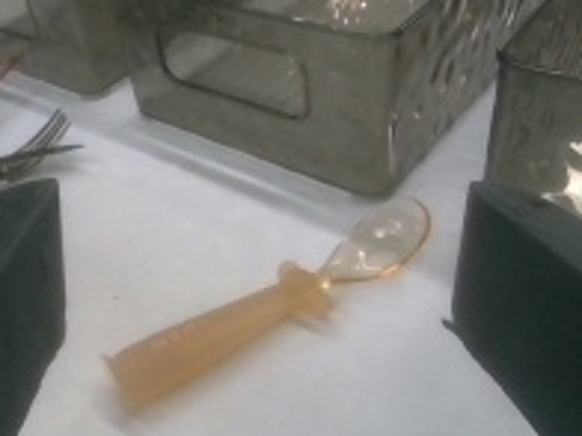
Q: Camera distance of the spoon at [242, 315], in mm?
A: Close to 221 millimeters.
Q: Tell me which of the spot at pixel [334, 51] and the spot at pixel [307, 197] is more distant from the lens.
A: the spot at pixel [307, 197]
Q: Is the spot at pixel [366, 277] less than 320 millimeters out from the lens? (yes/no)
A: Yes
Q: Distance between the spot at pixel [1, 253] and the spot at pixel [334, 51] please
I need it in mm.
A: About 182 millimeters apart.
